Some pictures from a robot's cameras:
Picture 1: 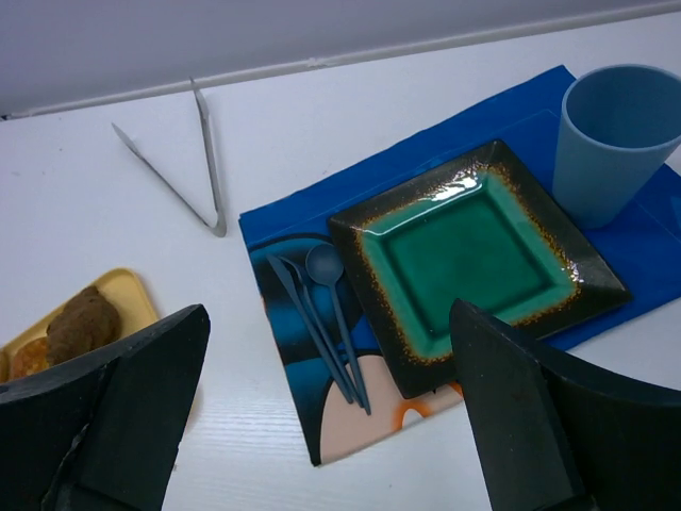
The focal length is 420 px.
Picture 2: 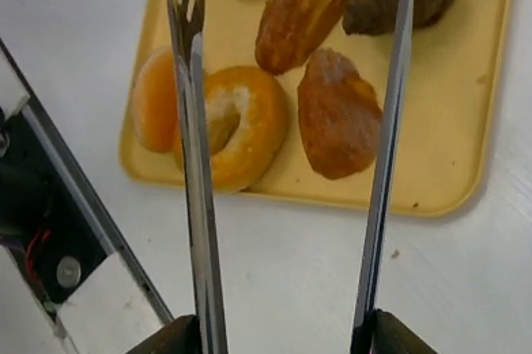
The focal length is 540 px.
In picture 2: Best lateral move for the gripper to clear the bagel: right.
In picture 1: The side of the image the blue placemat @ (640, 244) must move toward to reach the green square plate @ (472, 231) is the left.
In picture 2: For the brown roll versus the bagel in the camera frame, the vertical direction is up.
